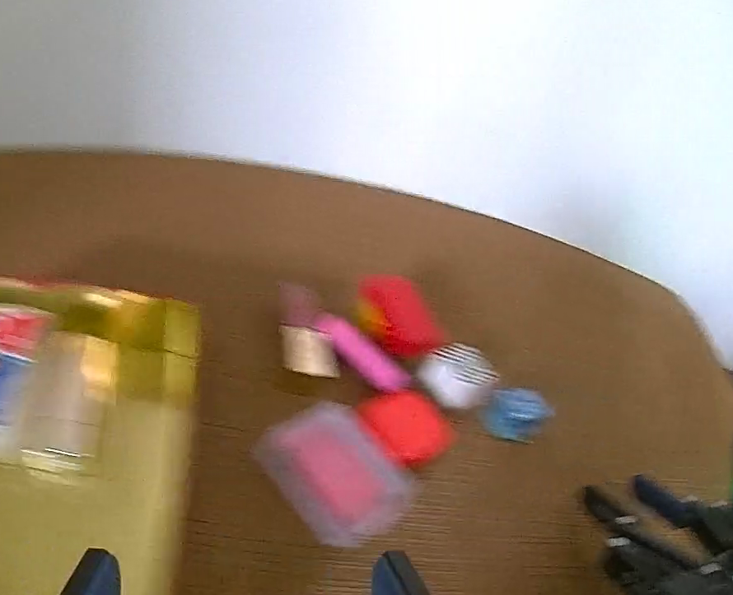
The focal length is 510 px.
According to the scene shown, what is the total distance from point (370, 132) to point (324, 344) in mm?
280

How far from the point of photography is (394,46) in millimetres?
452

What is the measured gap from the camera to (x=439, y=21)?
1.405ft

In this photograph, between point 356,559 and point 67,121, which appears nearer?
point 356,559

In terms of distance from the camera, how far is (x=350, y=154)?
0.529 metres

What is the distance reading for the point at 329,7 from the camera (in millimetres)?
432

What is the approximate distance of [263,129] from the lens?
1.652 feet

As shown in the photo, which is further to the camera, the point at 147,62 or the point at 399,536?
the point at 147,62

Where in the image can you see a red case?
(405, 425)

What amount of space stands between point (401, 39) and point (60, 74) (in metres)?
0.333

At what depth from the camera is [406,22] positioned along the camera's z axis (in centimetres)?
43.4

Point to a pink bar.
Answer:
[366,350]

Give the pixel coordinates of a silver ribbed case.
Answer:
(67, 403)

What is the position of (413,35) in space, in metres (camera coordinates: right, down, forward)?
(0.059, -0.257, 0.442)

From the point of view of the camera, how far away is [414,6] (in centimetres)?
42.1

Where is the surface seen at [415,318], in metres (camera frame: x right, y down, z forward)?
(0.036, 0.014, 0.364)

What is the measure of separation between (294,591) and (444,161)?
0.444m

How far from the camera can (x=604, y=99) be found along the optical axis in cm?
45.0

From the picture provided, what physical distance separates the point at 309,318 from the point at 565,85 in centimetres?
35.2
